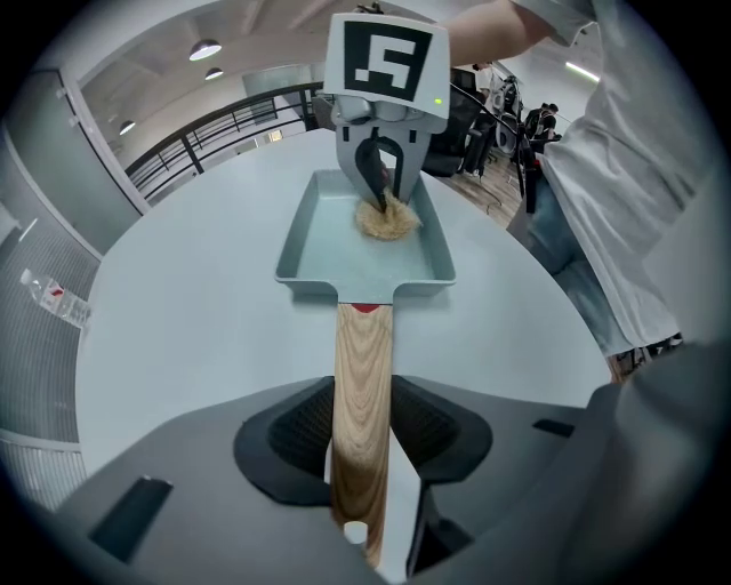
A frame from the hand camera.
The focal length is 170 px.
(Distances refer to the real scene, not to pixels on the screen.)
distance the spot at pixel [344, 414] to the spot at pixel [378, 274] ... 12.9 cm.
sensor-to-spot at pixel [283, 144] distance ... 38.7 cm.
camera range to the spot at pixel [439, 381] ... 13.3 cm.
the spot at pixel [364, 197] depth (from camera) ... 19.6 cm.
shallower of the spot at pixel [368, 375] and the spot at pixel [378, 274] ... The spot at pixel [368, 375].
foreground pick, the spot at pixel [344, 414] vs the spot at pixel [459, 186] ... The spot at pixel [344, 414].
